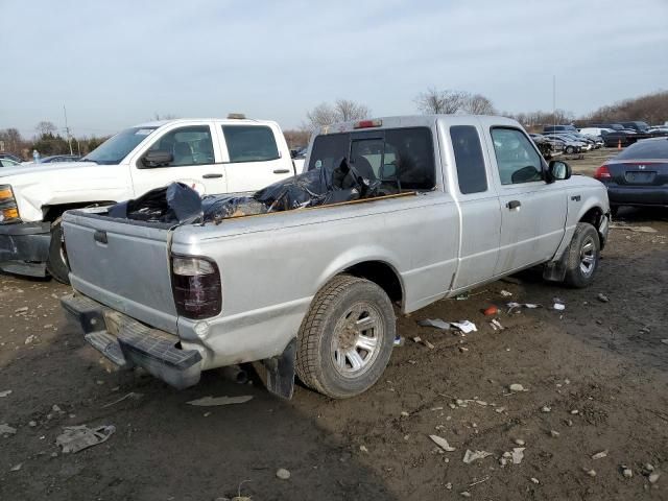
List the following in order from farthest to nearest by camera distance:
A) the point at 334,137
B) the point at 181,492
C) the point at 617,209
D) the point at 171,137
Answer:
the point at 617,209
the point at 171,137
the point at 334,137
the point at 181,492

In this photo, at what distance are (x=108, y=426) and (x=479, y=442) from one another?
2.36m

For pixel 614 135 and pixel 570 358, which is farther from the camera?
pixel 614 135

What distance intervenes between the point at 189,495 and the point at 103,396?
1437 millimetres

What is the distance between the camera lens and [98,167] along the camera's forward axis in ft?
20.6

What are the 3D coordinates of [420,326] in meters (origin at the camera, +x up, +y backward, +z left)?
(-0.72, -4.90, -0.82)

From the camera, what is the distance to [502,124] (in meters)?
4.88

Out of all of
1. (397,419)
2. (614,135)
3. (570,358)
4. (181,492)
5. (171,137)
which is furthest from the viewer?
(614,135)

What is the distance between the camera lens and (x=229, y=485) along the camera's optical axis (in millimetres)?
2742

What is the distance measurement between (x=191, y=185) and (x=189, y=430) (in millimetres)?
4303

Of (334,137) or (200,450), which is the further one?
(334,137)

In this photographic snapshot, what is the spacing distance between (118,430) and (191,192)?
1604mm

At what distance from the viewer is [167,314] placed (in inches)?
114

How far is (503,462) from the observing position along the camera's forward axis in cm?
286

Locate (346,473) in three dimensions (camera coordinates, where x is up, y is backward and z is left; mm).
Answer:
(-1223, -2818, -66)

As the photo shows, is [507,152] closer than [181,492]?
No

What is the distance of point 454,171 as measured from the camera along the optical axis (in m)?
4.17

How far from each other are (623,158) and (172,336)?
389 inches

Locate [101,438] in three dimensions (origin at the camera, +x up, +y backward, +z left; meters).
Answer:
(-1.18, -3.21, 1.45)

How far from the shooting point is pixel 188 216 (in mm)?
3115

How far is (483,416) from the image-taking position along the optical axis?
3.33 m

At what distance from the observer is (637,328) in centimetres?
475

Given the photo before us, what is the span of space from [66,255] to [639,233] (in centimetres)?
905
